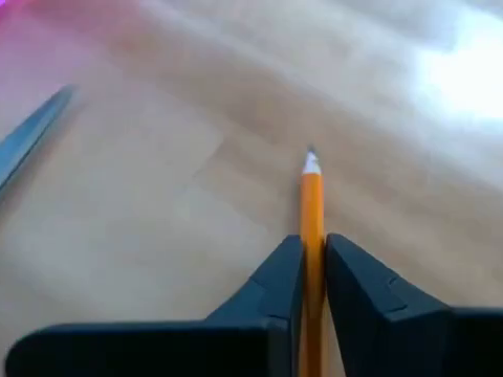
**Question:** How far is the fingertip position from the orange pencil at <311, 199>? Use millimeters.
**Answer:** The gap is 24 millimeters.

